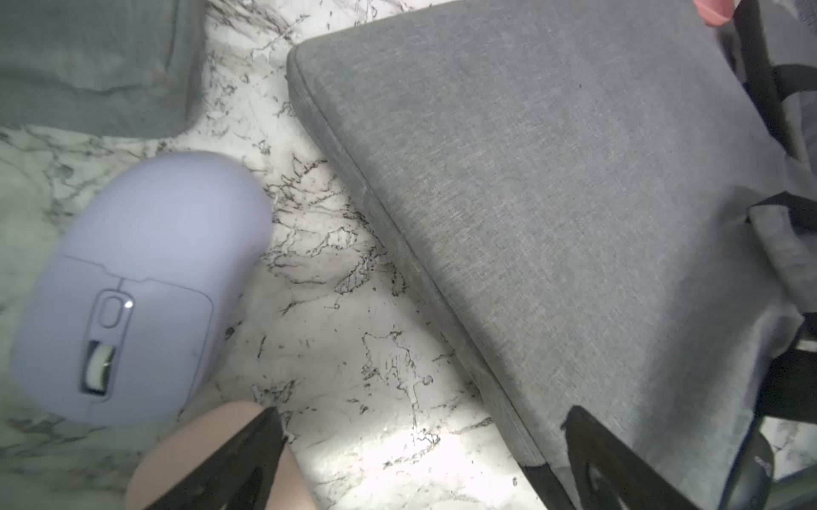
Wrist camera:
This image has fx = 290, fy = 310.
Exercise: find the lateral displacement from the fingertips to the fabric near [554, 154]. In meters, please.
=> 0.080 m right
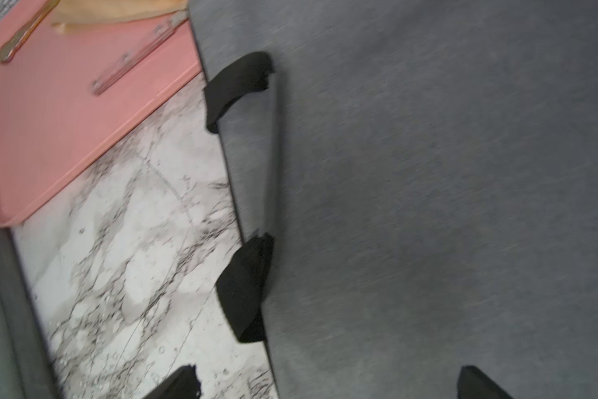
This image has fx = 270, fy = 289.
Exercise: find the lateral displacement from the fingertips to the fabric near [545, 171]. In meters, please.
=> 0.109 m right
